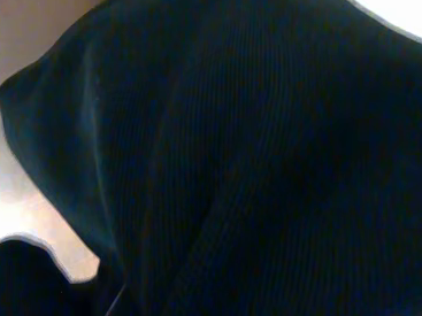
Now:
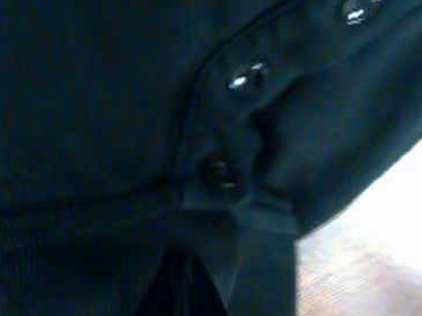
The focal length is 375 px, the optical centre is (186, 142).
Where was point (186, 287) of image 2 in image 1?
on the gripper
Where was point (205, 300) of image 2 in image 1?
on the gripper
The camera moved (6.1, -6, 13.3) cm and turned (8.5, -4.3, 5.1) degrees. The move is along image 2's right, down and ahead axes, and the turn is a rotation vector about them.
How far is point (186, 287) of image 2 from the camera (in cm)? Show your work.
Same point in image 1: it moves with the camera, so can't triangulate
Depth by eye ≈ 7.4 cm
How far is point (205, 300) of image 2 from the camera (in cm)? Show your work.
Same point in image 1: it moves with the camera, so can't triangulate
Depth by eye ≈ 6.9 cm
